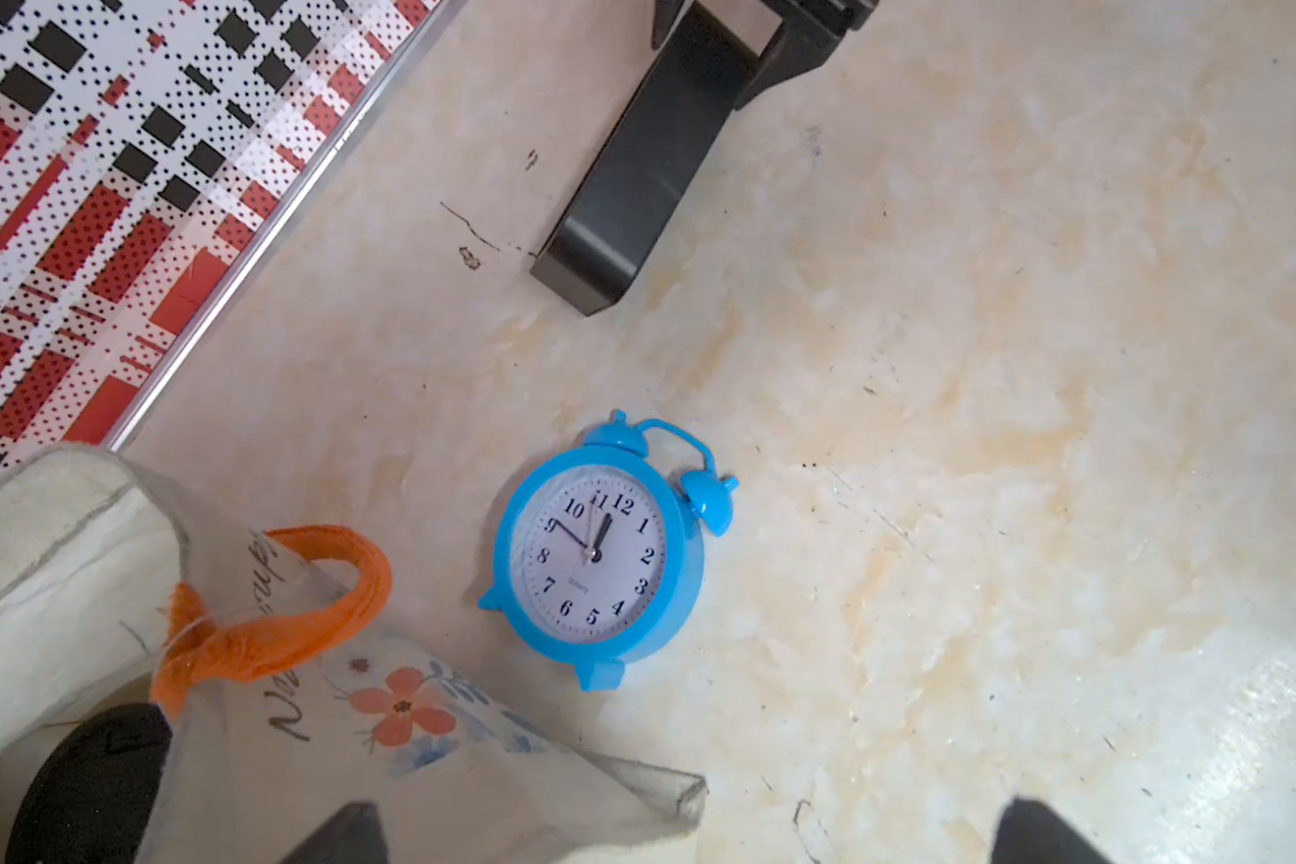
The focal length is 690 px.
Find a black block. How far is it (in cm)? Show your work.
Pixel: (649, 159)
Edges: (607, 138), (687, 186)
Size in the image = sqrt((687 - 607)**2 + (186 - 138)**2) = 93 px
True size ~ 4.5 cm
Depth = focal length * true size / size in the image = 690 * 4.5 / 93 = 33.4 cm
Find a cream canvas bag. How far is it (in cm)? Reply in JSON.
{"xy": [17, 568], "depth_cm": 21.7}
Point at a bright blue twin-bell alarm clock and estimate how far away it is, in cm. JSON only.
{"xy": [600, 548], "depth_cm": 35.8}
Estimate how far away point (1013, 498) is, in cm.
34.1
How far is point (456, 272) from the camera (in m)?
0.46
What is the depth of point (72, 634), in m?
0.24
